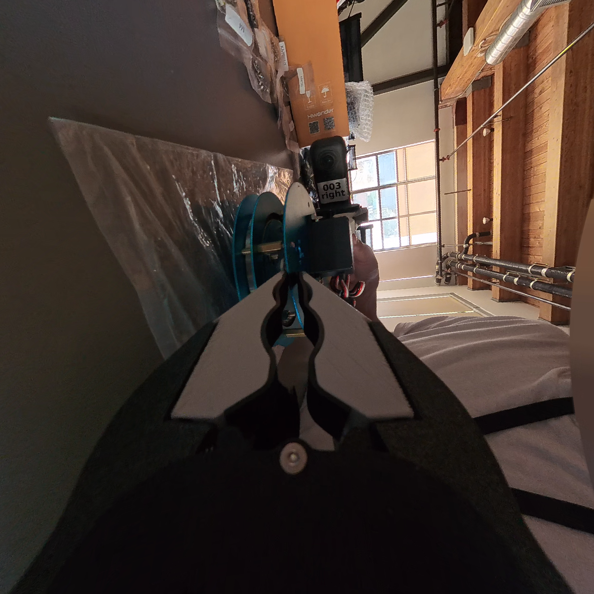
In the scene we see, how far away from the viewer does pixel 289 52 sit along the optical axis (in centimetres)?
36.6

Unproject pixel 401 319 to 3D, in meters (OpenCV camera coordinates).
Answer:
(1.831, 0.389, 4.384)

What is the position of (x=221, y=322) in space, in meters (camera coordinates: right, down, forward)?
(-0.029, 0.010, 0.095)

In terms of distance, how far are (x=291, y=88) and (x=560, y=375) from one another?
19.58 inches

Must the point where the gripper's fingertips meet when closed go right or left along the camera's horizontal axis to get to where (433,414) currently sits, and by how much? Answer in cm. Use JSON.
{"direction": "right", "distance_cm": 3.5}

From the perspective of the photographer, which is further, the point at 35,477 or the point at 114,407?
the point at 114,407

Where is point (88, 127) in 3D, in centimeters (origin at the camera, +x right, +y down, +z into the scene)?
(-7.0, -5.7, 8.4)

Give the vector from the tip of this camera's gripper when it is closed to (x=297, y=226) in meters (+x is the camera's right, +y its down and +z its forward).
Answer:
(0.000, -0.032, 0.012)

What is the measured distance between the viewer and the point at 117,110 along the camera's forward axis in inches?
3.78

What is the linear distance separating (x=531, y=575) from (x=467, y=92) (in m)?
7.034

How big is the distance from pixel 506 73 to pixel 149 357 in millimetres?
5832

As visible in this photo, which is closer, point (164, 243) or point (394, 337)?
point (394, 337)

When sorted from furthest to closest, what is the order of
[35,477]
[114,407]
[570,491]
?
[570,491] > [114,407] > [35,477]

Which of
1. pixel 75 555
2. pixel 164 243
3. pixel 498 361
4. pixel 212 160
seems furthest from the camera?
pixel 498 361

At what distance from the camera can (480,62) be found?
4025mm

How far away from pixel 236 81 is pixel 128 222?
0.186m

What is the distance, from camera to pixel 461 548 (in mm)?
41

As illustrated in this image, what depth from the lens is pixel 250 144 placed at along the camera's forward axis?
8.77 inches

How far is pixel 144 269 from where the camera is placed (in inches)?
3.99

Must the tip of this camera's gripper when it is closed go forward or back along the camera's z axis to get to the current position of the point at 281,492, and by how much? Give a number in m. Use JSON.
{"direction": "back", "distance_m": 0.106}

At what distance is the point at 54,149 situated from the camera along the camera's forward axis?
74 mm

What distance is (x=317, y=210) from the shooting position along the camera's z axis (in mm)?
325

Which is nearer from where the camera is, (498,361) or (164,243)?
(164,243)

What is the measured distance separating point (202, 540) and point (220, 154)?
18.9 centimetres

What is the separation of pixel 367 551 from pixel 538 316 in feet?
15.762

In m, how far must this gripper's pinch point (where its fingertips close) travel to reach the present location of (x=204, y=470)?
0.116

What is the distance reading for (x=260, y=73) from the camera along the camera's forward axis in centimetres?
26.1
